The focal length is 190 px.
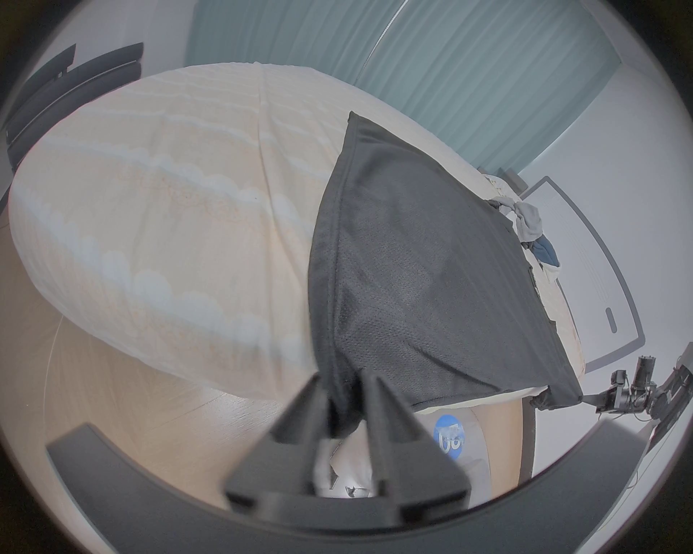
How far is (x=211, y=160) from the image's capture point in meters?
0.11

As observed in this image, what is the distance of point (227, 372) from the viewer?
0.08 m

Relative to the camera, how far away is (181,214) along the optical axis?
0.266ft

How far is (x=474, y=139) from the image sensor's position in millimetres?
1181

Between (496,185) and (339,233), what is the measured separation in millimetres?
1619

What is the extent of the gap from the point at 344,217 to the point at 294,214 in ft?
0.14

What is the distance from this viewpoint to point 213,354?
7.7 cm

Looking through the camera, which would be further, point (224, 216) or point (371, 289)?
point (371, 289)

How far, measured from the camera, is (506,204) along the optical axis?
57.2 centimetres

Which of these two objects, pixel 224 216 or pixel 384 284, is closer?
pixel 224 216

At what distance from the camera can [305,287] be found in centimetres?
9.8

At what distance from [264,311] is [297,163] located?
0.436 feet

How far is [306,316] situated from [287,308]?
0.036ft

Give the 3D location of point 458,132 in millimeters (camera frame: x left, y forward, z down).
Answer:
(-946, 1161, -1207)

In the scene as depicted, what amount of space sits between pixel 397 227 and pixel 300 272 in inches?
4.33

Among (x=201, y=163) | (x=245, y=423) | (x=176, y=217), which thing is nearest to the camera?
(x=176, y=217)

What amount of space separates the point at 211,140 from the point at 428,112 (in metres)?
1.70

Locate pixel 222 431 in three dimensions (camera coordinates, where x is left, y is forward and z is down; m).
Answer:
(0.291, 0.314, 0.366)

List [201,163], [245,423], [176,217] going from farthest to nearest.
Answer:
[245,423]
[201,163]
[176,217]

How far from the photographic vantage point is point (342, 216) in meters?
0.14

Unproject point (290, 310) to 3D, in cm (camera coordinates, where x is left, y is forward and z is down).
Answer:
(2.7, 9.0, 1.7)

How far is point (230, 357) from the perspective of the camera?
0.08 metres

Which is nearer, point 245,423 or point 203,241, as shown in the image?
point 203,241
